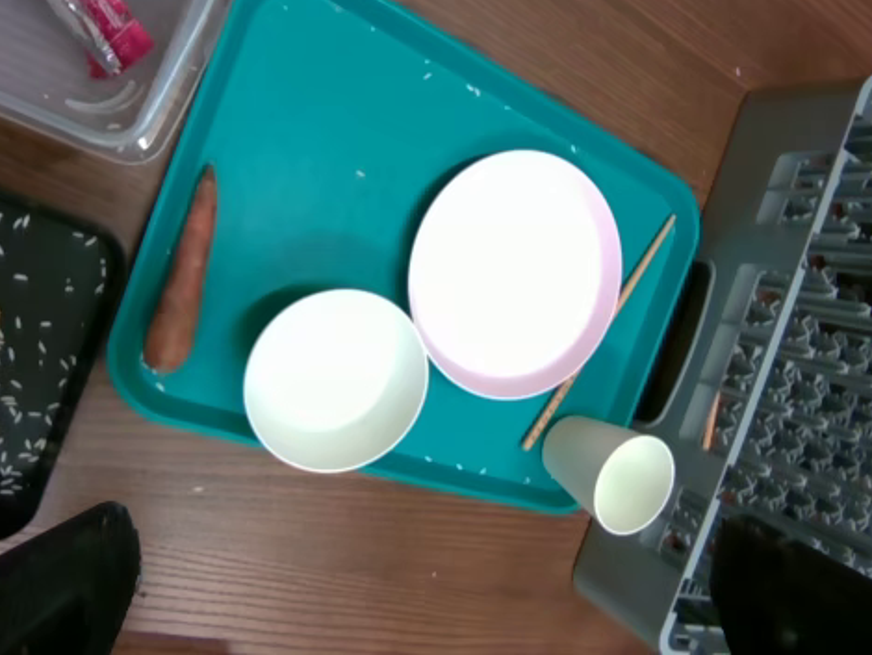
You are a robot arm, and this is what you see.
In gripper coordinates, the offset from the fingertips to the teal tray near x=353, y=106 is 49 millimetres to the left, 26 millimetres up and 351 millimetres forward.
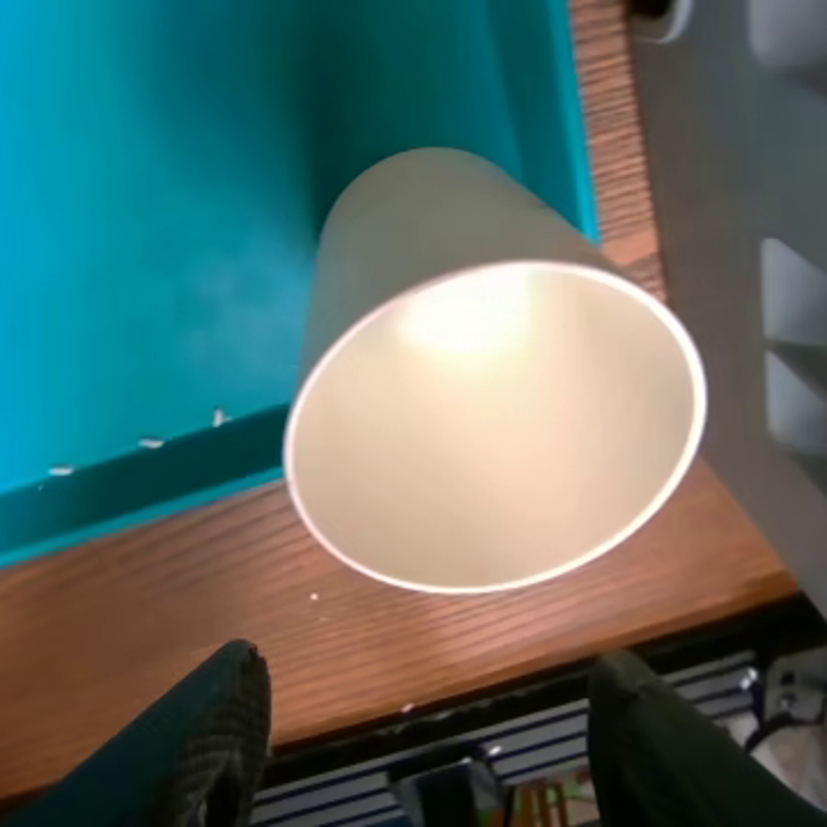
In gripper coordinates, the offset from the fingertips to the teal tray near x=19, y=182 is 96 millimetres to the left, 45 millimetres up and 109 millimetres forward.
